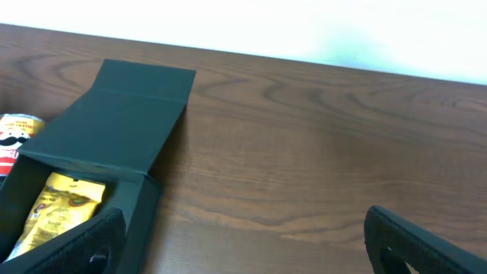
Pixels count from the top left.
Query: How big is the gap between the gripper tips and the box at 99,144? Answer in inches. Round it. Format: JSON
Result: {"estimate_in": 14}
